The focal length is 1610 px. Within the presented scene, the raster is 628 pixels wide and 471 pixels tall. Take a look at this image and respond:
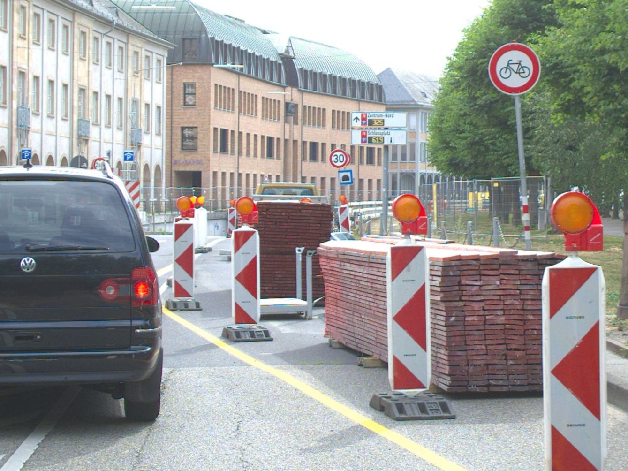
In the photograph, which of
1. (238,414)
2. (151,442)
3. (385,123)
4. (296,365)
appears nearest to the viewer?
(151,442)

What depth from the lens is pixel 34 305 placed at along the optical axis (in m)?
9.80

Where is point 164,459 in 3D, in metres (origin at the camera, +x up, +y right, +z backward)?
(-1.31, -0.88, -9.50)

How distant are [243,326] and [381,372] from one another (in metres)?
3.67

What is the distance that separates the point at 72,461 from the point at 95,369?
59cm

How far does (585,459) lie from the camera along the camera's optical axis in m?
7.72

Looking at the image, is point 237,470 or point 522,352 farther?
point 522,352

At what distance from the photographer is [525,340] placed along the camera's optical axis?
11854mm

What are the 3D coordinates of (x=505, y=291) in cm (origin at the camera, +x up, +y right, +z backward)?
(-41, 142, -1193)

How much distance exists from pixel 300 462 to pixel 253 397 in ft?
9.70

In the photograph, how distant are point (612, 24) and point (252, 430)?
24.9 meters

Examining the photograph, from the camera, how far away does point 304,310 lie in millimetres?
19931

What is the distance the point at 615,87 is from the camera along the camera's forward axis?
117 ft

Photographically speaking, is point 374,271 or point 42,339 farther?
point 374,271

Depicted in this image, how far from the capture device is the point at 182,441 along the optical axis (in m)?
10.1

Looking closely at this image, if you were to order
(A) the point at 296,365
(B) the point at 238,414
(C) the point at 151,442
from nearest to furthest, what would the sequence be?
(C) the point at 151,442
(B) the point at 238,414
(A) the point at 296,365

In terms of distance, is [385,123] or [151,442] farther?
[385,123]

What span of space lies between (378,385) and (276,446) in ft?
10.7

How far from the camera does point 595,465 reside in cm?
774

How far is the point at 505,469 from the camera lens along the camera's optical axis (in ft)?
29.3

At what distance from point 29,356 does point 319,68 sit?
27.0ft

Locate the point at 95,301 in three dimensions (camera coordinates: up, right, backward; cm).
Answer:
(-40, -132, -975)

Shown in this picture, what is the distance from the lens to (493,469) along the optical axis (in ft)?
29.5
